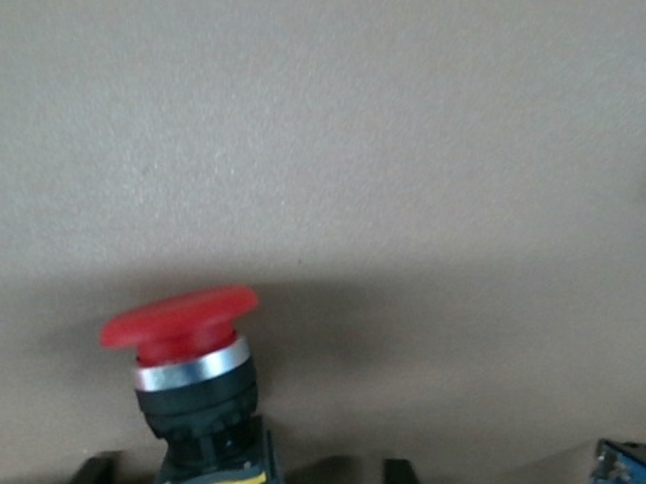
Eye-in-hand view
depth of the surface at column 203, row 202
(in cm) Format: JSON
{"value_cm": 14.7}
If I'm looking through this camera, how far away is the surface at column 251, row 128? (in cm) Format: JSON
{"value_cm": 14.9}
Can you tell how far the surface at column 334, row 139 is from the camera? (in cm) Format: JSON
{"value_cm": 15.3}
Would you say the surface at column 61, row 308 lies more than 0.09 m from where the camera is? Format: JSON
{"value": true}
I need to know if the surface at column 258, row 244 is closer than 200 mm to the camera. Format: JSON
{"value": true}
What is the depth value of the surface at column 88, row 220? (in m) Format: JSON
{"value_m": 0.143}
